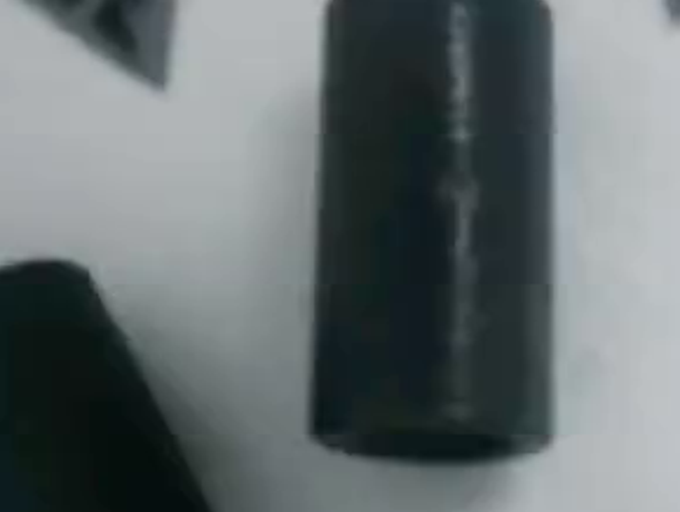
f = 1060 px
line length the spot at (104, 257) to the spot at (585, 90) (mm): 89
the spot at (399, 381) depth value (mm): 149
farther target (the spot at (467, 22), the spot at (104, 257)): spot at (104, 257)
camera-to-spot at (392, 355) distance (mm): 150
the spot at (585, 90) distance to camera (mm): 178
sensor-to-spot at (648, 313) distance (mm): 188
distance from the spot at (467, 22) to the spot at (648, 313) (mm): 69
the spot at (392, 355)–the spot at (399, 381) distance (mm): 4
